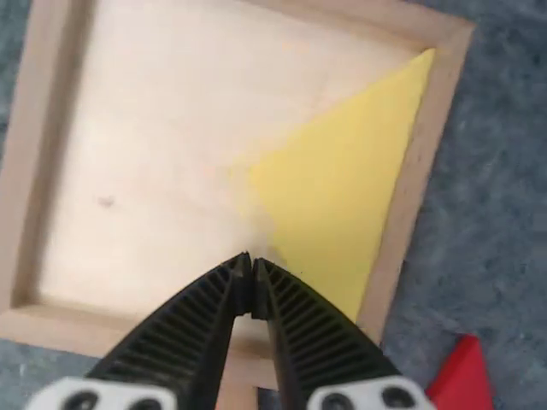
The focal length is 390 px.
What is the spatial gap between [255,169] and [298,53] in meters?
0.038

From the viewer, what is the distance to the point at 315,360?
8.4 cm

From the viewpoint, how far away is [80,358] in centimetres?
13.5

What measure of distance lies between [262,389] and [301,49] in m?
0.116

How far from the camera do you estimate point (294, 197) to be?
128 millimetres

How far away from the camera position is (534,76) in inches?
4.80

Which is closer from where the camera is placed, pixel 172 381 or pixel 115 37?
pixel 172 381

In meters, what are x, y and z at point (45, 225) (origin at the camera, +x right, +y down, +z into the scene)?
(-0.073, 0.008, 0.128)

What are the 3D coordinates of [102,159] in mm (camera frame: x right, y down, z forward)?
(-53, -13, 124)

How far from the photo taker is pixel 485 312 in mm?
137

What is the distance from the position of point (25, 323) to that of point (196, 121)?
8.8cm

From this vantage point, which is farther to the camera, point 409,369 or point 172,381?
point 409,369

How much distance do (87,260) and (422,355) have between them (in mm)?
121

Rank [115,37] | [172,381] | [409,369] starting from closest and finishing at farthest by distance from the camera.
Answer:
1. [172,381]
2. [115,37]
3. [409,369]

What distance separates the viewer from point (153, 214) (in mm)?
128

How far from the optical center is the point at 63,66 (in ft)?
0.390

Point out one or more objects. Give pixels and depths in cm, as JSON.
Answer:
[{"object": "square wooden tray", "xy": [430, 136], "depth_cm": 12.4}]

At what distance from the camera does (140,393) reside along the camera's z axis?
2.83 inches
